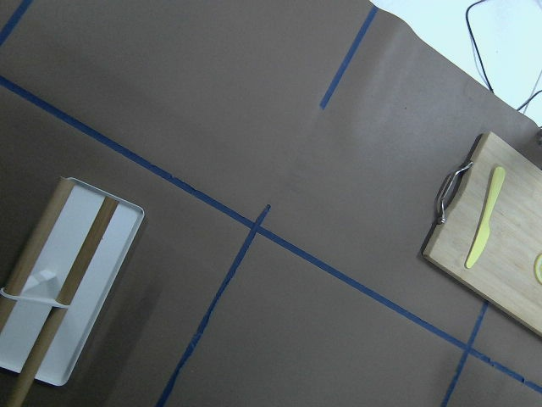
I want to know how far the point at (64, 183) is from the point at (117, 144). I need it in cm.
15.6 cm
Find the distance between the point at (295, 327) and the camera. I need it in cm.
56.8 cm
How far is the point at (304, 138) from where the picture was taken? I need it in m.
0.585 m
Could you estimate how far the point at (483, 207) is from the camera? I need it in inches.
25.1 in
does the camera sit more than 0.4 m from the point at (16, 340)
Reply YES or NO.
YES
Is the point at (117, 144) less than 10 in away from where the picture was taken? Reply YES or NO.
NO
